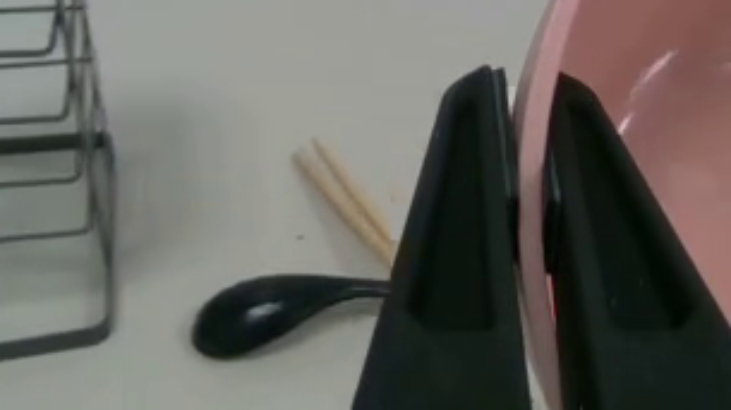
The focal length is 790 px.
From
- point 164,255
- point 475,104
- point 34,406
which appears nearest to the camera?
point 475,104

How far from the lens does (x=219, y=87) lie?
56.3cm

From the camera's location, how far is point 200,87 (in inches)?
22.09

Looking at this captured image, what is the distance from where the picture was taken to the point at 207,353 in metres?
0.39

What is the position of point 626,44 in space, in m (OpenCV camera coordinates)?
(0.049, -0.030, 0.140)

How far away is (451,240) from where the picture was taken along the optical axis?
3.68 inches

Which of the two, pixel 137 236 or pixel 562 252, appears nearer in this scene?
pixel 562 252

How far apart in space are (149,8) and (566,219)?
598 mm

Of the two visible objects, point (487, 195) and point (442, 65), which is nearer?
point (487, 195)

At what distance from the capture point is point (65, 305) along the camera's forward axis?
41.2 centimetres

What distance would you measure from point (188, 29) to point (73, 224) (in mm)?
217

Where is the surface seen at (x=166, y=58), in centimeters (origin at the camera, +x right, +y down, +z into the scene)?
(-14.2, -10.6, 58.4)

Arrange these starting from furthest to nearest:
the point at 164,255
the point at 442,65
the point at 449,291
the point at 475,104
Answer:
the point at 442,65 → the point at 164,255 → the point at 475,104 → the point at 449,291

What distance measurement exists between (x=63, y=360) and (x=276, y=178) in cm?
16.0

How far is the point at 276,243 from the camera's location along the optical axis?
0.45 meters

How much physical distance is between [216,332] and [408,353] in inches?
12.69

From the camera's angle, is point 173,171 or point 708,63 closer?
point 708,63

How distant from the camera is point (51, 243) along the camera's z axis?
0.44 m

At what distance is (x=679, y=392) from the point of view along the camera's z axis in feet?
0.23

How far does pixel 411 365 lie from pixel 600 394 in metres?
0.02

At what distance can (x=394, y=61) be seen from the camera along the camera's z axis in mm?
601

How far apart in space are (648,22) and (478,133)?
2.23 inches

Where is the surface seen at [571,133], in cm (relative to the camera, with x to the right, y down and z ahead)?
(2.7, -0.9, 10.2)
